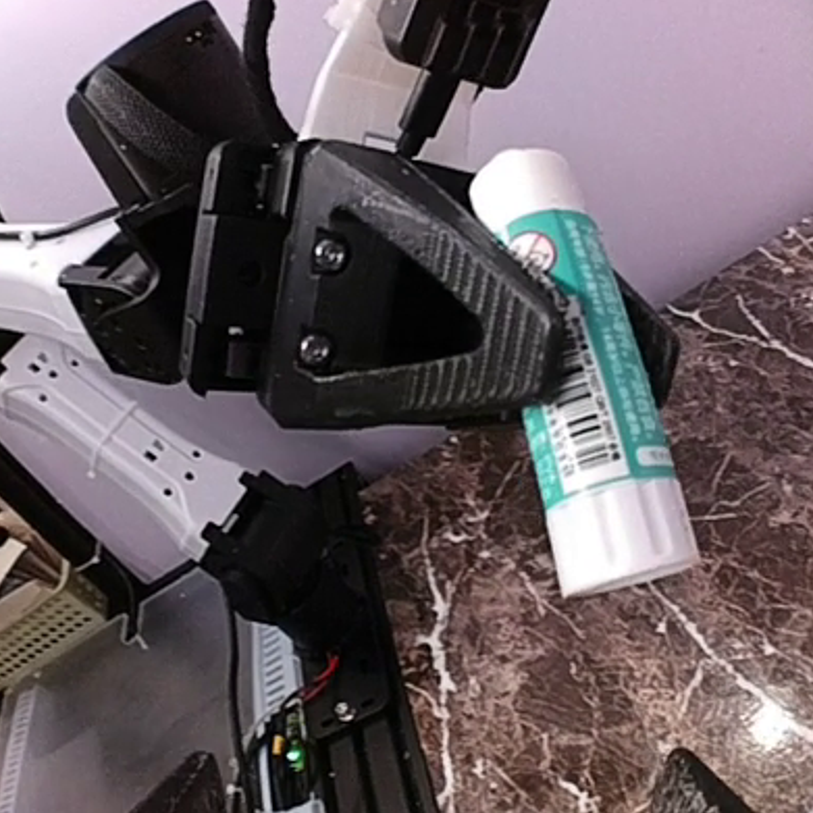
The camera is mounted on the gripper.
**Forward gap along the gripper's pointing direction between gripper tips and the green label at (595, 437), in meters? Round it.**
0.04

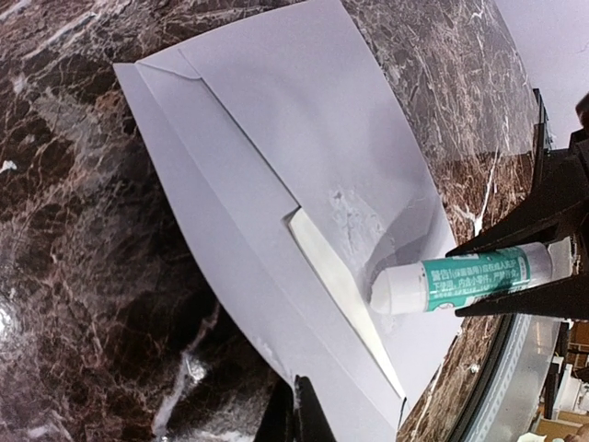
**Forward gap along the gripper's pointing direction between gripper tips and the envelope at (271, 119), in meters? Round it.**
0.05

